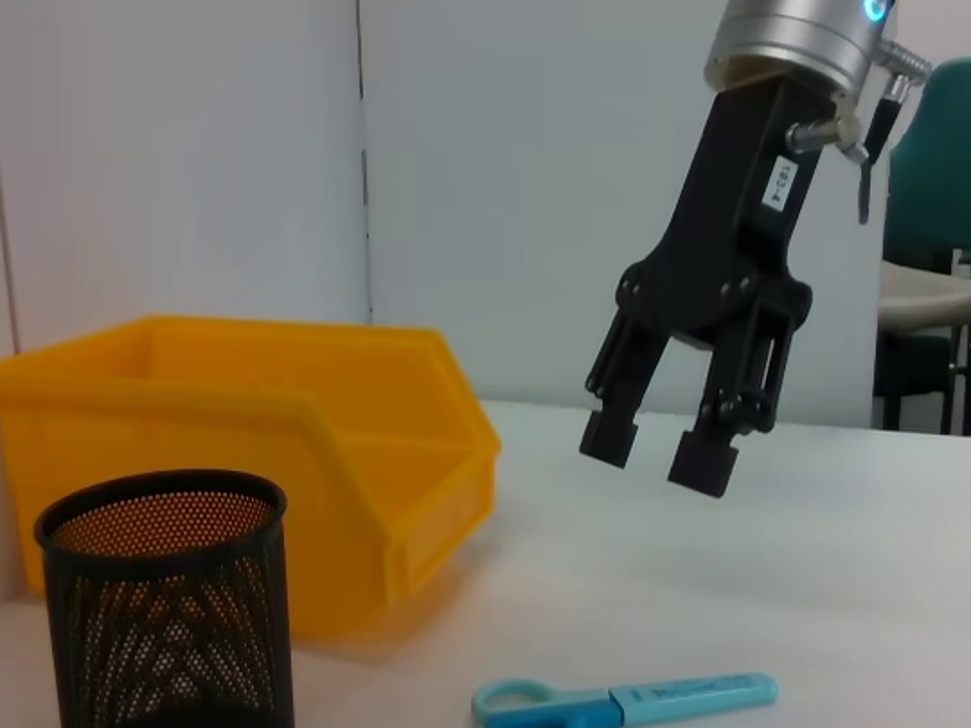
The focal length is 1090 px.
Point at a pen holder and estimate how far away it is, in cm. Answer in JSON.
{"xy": [168, 639], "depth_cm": 35.0}
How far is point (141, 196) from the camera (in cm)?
62.9
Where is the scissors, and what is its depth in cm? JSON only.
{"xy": [617, 710], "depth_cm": 42.3}
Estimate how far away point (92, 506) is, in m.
0.392
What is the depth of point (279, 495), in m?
0.386
